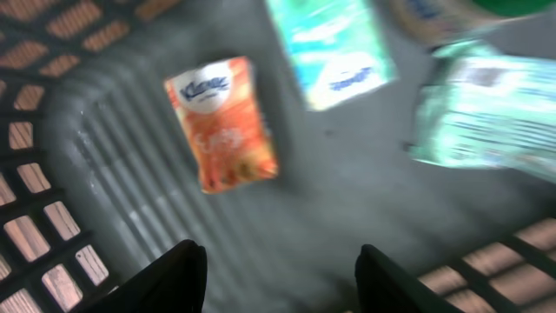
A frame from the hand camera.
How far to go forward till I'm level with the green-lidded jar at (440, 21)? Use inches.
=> Roughly 3.4 in.
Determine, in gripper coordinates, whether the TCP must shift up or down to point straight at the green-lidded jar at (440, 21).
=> Up.
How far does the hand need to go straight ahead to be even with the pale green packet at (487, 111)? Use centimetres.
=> Roughly 9.2 cm.
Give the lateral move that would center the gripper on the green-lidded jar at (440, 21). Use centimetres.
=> Right: 8.2 cm.
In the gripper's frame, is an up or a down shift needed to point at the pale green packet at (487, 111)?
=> Up.
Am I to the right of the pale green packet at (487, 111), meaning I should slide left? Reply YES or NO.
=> NO.
